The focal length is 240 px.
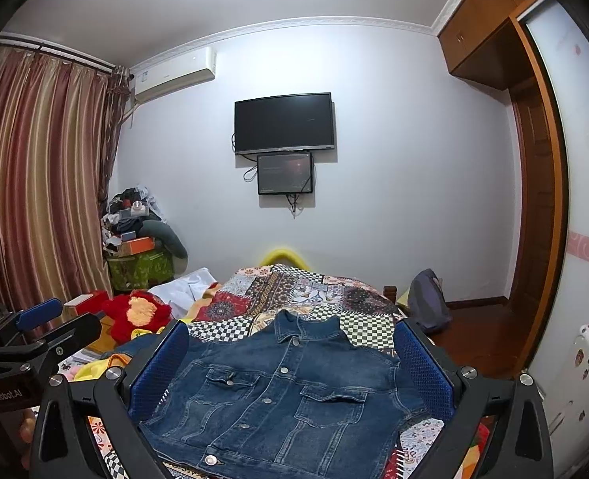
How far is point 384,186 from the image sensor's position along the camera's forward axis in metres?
1.698

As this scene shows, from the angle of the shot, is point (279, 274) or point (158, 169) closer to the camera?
point (279, 274)

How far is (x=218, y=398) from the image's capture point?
410 millimetres

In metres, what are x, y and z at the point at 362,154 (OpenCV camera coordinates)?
(0.507, -0.630, 1.678)

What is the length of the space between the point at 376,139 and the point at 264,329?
1.578m

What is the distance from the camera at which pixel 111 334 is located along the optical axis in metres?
0.636

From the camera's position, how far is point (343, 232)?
1806 millimetres

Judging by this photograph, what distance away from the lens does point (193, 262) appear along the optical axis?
2015 millimetres

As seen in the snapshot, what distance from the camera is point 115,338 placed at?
638 millimetres

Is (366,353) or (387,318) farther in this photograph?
(387,318)

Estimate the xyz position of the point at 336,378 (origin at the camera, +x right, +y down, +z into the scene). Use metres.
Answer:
(0.096, 0.312, 0.478)

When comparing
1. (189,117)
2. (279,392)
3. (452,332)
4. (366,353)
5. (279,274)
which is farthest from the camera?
(189,117)

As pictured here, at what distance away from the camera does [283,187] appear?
1.732 meters

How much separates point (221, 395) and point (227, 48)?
7.947 ft

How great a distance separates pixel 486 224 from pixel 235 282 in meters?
2.038

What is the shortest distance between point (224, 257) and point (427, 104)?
212.0cm

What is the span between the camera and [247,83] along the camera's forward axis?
167.1cm

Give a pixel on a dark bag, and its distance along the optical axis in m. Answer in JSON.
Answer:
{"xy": [426, 298], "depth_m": 1.555}
